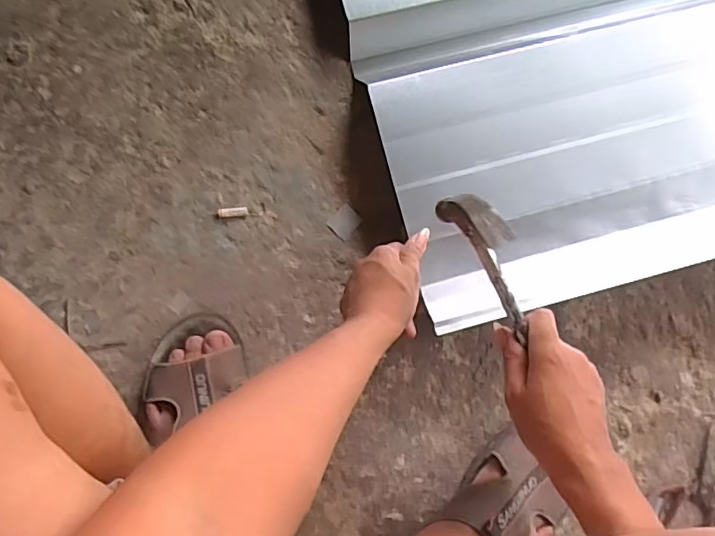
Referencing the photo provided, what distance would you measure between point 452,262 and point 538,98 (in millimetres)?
203

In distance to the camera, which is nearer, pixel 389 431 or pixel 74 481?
pixel 74 481

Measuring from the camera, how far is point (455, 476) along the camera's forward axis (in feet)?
1.986

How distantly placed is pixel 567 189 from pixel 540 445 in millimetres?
284

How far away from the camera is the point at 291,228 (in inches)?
23.86

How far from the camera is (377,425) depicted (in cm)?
60.3

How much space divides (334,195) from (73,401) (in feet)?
1.249

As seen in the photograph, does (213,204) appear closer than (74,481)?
No

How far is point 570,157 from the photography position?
600 mm

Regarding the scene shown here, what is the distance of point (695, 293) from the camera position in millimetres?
646

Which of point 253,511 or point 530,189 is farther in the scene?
point 530,189

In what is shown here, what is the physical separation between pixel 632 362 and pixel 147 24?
654 millimetres

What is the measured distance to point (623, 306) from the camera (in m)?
0.635

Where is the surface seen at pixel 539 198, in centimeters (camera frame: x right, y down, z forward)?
(19.4, -7.4, 59.6)

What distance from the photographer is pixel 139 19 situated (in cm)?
60.2

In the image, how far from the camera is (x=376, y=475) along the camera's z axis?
599mm

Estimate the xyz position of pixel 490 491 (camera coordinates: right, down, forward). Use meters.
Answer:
(0.130, 0.219, 0.547)

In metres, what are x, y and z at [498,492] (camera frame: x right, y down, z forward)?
(0.137, 0.219, 0.545)

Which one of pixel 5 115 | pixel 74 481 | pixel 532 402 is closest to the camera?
pixel 74 481

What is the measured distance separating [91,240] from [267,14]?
12.22 inches

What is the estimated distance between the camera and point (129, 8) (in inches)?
23.68

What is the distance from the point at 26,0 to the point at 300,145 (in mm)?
328

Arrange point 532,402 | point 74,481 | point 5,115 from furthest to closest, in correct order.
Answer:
point 5,115, point 532,402, point 74,481
